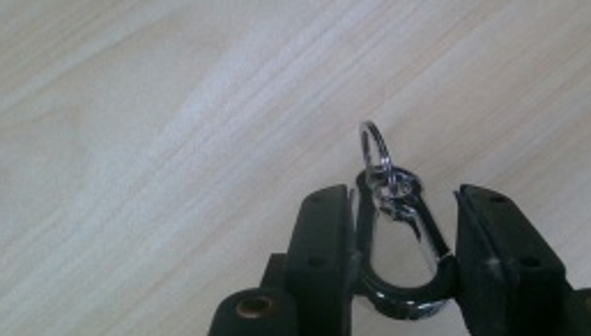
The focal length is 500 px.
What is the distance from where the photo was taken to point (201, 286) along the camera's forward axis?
17.5 cm

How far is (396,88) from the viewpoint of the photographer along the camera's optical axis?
175mm

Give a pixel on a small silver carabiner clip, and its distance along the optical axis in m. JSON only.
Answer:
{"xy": [398, 252], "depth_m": 0.174}

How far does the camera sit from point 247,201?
0.17 metres

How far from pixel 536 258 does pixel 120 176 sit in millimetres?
140

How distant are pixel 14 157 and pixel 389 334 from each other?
5.52 inches

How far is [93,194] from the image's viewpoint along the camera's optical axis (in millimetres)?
175

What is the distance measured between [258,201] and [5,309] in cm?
9.0

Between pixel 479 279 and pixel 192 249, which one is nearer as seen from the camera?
pixel 479 279

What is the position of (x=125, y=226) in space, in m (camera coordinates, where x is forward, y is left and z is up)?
(0.175, 0.057, -0.020)

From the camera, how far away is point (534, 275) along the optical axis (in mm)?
70

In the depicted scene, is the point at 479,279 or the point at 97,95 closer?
the point at 479,279

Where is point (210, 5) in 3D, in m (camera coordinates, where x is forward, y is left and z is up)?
(0.176, 0.028, 0.054)

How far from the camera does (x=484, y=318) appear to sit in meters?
0.08

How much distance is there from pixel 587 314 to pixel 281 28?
13.8cm

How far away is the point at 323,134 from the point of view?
17.5 centimetres

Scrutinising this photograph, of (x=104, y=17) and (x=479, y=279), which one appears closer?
(x=479, y=279)

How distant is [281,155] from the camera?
17.5cm
